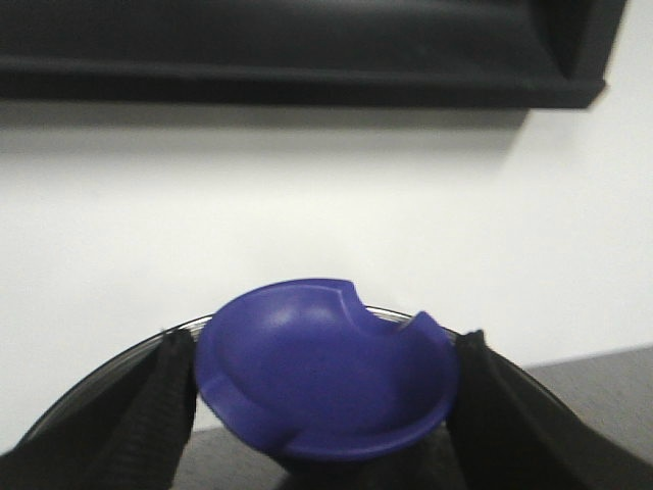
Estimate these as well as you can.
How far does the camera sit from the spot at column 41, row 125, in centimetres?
34.1 cm
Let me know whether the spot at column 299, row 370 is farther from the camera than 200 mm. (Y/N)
N
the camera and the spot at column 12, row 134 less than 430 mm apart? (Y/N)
Y
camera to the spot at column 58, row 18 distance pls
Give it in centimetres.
30.1 cm
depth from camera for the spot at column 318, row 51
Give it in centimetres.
34.2 cm
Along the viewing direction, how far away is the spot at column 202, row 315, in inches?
16.6 in
